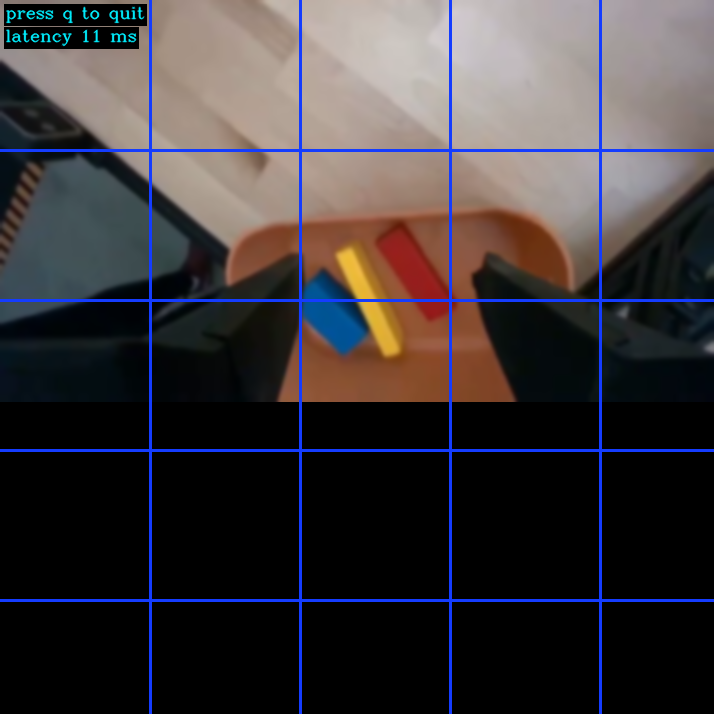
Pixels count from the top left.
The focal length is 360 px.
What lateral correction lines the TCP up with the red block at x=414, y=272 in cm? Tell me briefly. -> Maybe 3.1 centimeters right.
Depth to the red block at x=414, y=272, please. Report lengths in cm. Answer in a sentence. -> The camera is 27.5 centimeters from the red block at x=414, y=272.
